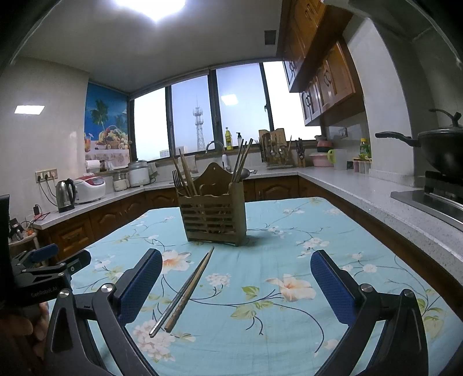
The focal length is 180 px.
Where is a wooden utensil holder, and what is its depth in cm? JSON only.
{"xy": [211, 218], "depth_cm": 39.5}
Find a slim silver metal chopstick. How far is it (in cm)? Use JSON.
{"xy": [171, 307], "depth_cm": 20.4}
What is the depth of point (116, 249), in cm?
39.4
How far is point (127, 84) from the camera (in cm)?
178.5
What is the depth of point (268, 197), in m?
1.434
